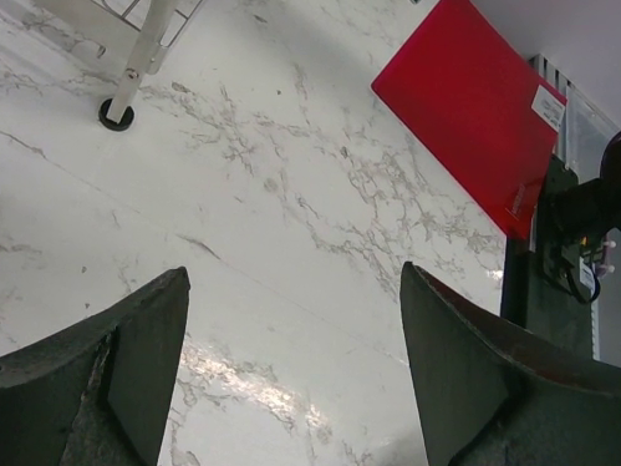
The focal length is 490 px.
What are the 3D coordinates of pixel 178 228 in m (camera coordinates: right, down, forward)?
(-0.094, -0.003, 0.346)

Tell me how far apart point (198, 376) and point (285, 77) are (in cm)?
27.8

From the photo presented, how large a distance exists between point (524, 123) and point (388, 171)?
0.916 ft

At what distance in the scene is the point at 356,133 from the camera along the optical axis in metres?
0.480

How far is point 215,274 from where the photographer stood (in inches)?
13.80

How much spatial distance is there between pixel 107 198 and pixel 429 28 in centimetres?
48.0

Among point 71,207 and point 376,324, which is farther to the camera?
point 376,324

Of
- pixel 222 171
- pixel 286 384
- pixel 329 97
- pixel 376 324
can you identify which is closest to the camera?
pixel 286 384

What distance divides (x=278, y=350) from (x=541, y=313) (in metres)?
0.338

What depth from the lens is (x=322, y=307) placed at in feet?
1.289

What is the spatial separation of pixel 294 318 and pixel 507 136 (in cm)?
40.7

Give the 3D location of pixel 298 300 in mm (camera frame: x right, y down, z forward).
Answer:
(-10, 52, 382)

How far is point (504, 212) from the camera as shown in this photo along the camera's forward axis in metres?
0.563

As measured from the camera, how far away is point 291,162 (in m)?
0.423

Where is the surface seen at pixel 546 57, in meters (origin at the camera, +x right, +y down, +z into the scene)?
(0.381, -0.282, 0.783)

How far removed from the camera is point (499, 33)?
766 millimetres

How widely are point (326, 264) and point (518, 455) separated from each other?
338mm

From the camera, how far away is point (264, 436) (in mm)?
333

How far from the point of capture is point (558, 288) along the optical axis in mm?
578

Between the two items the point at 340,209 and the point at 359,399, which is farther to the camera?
the point at 340,209

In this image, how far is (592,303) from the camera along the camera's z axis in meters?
0.611

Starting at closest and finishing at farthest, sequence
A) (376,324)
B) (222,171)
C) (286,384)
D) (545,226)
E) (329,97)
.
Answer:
1. (286,384)
2. (222,171)
3. (376,324)
4. (329,97)
5. (545,226)

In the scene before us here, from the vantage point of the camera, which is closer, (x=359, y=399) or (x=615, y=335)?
(x=359, y=399)
